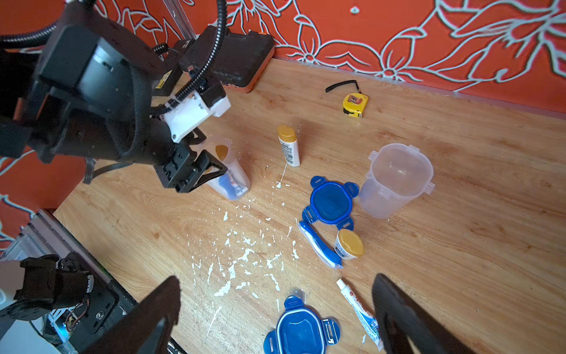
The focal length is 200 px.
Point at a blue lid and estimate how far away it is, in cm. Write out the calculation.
Position in the image: (329, 208)
Edge pixels: (310, 198), (352, 206)
Apparent size = √((352 - 310)² + (206 - 198)²) = 43 px
Real size ≈ 8.5 cm
Depth = focal length · real size / apparent size = 200 · 8.5 / 43 = 39.5 cm
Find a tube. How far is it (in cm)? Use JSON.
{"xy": [368, 321], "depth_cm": 31.9}
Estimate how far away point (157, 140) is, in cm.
24.3
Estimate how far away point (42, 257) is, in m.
0.379
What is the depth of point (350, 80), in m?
0.546
